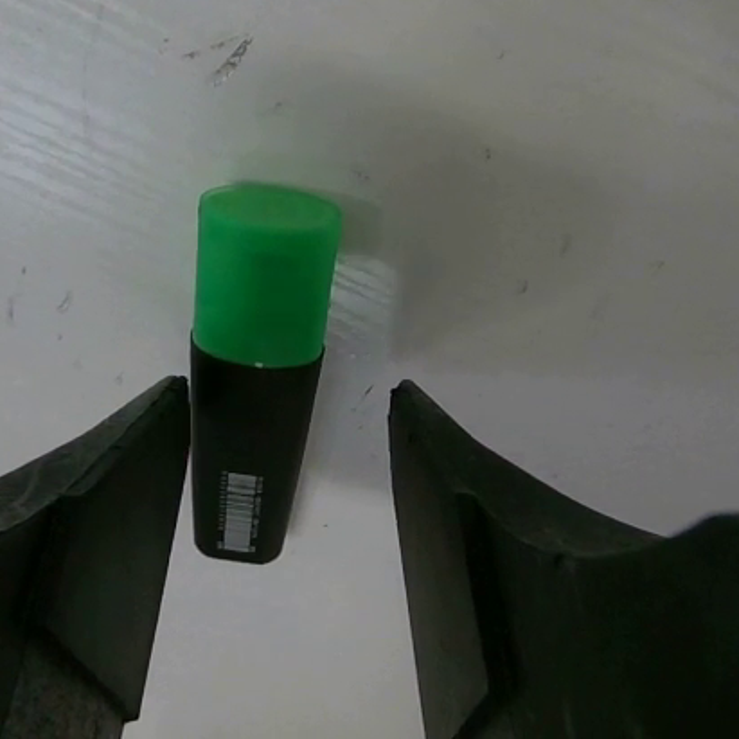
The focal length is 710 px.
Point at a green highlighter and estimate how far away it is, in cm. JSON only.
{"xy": [268, 240], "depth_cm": 12.4}
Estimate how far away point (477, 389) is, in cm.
15.9
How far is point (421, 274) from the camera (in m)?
0.143
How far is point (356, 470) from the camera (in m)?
0.177
